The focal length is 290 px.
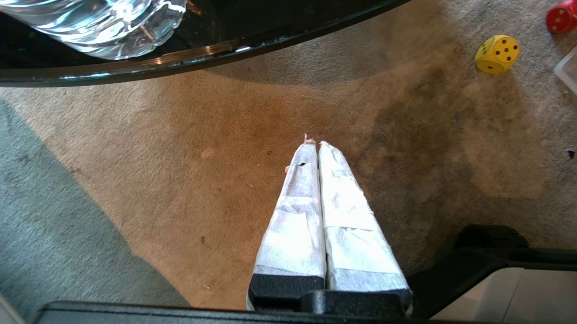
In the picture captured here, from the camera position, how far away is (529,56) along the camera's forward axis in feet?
1.884

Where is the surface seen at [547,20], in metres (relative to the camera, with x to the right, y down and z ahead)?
(0.502, -0.289, 0.566)

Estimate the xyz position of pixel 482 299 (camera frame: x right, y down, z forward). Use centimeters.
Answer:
(21.8, 14.8, 32.9)

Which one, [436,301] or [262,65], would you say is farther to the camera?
[262,65]

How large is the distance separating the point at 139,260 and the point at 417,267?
571 mm

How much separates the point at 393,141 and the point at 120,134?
55.9 cm

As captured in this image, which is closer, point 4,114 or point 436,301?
point 436,301

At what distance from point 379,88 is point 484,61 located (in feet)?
0.639

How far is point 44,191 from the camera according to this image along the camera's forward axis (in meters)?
0.608

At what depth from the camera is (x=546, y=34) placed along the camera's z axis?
1.877ft

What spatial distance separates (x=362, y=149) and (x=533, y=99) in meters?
0.352

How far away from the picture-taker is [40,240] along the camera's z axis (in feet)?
1.997

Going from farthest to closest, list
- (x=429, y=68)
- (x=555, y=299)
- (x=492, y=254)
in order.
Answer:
(x=429, y=68) → (x=492, y=254) → (x=555, y=299)

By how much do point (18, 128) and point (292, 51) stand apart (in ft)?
1.955

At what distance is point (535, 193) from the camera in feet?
1.910

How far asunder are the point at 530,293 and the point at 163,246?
0.597 meters

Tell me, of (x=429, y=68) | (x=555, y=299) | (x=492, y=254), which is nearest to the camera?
(x=555, y=299)

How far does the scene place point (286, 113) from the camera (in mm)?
591

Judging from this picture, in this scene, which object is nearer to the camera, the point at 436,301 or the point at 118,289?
the point at 436,301

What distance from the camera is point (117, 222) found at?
1.980ft

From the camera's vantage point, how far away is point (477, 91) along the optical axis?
1.900ft

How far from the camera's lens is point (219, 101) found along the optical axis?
594mm

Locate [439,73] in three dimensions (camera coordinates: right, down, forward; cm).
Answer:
(29.9, -19.0, 58.1)
